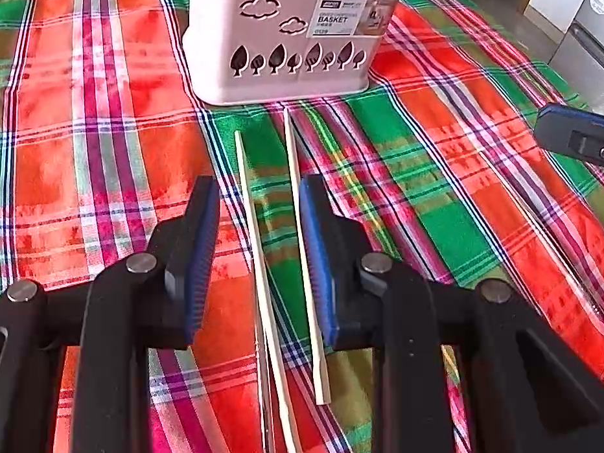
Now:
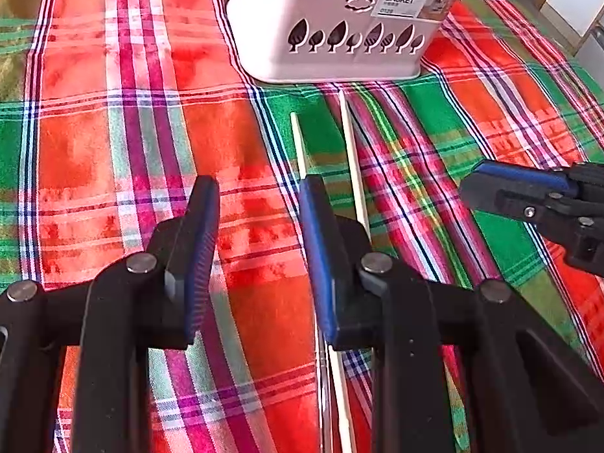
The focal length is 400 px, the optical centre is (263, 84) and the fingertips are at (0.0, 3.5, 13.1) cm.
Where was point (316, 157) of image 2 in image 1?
[258, 170]
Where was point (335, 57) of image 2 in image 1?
[279, 78]
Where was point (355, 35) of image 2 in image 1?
[295, 56]
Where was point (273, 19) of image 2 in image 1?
[215, 47]
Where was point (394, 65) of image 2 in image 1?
[340, 81]
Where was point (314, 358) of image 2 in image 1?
[255, 350]
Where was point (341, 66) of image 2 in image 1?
[286, 86]
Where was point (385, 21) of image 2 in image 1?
[321, 40]
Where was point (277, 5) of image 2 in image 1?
[217, 35]
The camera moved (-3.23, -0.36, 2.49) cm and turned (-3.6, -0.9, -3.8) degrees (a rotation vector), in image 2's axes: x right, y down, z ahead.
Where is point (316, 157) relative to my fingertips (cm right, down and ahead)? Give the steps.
Same point in image 1: (258, 170)
Lens distortion: small
Corrected for the turn = (258, 170) rotated by (3.6, 0.9, 3.8) degrees = (260, 144)
Disparity in x = 260 - 316 = -56 px
Pixels from centre = 260 - 263 = -3 px
Depth = (focal length * move right - pixels from centre * move ahead) / disparity = (400 * (-3.23) - (-3) * 2.49) / (-56) = (-1292 - (-7.47)) / (-56) = -1284.53 / (-56) = 22.9 cm
Right of the camera = (x - centre x) * depth / focal length = (316 - 263) * 22.9 / 400 = 3.0 cm
Down from the camera = (y - centre y) * depth / focal length = (157 - 84) * 22.9 / 400 = 4.2 cm
From the fingertips = (right, down, depth) - fingertips = (3.0, 4.2, 22.9) - (0.0, 3.5, 13.1) = (3.0, 0.7, 9.8) cm
Is that point where the fingertips would close? no
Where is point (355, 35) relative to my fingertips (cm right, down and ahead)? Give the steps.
Same point in image 1: (295, 56)
Lens distortion: small
Corrected for the turn = (295, 56) rotated by (3.6, 0.9, 3.8) degrees = (304, 33)
Disparity in x = 304 - 355 = -51 px
Pixels from centre = 304 - 263 = 41 px
Depth = (focal length * move right - pixels from centre * move ahead) / disparity = (400 * (-3.23) - 41 * 2.49) / (-51) = (-1292 - 102.09) / (-51) = -1394.09 / (-51) = 27.3 cm
Right of the camera: about 6.5 cm
Down from the camera: about -3.4 cm
From the fingertips = (right, down, depth) - fingertips = (6.5, -3.4, 27.3) - (0.0, 3.5, 13.1) = (6.5, -6.9, 14.2) cm
Is that point where the fingertips would close? no
